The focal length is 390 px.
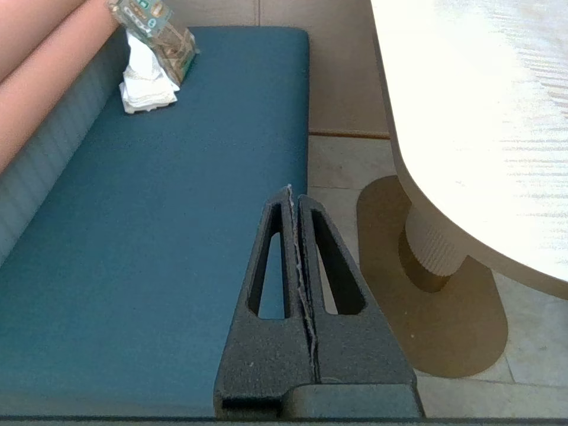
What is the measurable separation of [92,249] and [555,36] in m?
0.826

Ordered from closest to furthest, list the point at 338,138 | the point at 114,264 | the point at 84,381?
1. the point at 84,381
2. the point at 114,264
3. the point at 338,138

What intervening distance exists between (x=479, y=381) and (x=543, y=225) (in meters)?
0.865

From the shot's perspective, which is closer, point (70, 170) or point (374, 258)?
point (70, 170)

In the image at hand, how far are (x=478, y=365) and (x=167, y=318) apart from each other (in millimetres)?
870

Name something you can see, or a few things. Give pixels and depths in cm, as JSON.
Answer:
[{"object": "blue bench seat", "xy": [144, 236], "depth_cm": 70.7}]

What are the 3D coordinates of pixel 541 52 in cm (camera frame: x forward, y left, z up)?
(56.2, -35.8, 22.4)

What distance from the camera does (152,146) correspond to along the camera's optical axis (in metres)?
0.889

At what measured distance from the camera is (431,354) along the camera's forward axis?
1.063 m

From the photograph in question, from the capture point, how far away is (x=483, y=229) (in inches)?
13.27

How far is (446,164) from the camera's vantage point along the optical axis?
394mm

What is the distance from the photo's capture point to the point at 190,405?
1.740ft

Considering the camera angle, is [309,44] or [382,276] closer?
[382,276]

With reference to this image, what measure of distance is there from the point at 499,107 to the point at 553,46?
210 mm

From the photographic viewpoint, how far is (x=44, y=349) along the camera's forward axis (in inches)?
22.28

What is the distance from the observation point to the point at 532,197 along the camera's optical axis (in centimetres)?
36.7

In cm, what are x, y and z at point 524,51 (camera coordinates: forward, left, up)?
(56.4, -33.7, 22.7)

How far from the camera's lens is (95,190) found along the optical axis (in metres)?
0.790
